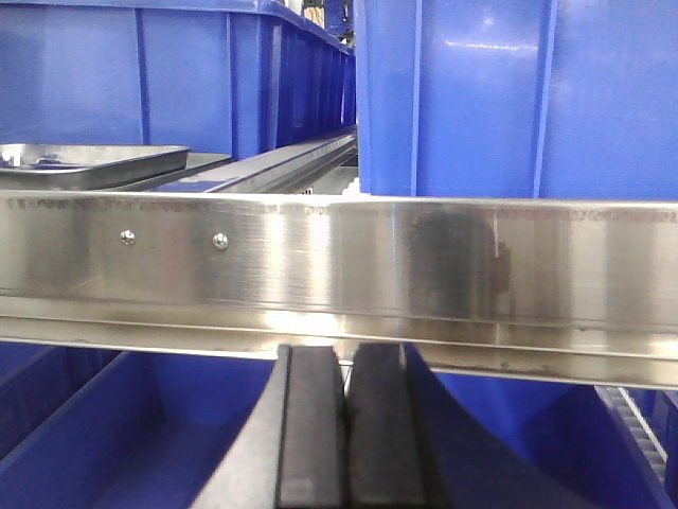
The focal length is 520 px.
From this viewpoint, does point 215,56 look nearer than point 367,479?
No

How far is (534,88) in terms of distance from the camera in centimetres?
26.4

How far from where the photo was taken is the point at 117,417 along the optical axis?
0.827 m

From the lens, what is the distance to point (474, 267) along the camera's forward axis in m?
0.262

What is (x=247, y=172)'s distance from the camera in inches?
14.12

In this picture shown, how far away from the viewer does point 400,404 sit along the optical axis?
9.0 cm

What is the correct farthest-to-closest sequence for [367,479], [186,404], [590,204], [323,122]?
[186,404] > [323,122] > [590,204] > [367,479]

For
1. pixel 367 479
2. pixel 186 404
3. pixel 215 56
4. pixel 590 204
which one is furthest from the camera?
pixel 186 404

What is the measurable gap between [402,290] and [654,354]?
12.8cm

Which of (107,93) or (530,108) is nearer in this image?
(530,108)

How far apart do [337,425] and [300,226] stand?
0.622ft

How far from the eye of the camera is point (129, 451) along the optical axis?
888mm

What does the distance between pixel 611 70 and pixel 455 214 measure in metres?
0.103

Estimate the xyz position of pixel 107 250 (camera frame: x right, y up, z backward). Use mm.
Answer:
(-128, -7, -291)

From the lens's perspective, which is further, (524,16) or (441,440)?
(524,16)

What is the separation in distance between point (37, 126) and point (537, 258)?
1.825 ft

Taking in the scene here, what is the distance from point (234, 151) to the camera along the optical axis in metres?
0.552

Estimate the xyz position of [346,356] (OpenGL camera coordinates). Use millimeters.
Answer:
(4, -65, -286)

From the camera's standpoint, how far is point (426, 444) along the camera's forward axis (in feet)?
0.254

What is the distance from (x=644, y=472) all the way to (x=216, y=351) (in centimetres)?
59.6

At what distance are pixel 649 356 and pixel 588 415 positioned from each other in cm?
62.2

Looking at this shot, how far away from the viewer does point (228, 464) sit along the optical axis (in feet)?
0.248

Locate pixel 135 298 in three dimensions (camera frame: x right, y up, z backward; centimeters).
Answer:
(-11.6, -3.5, -29.8)
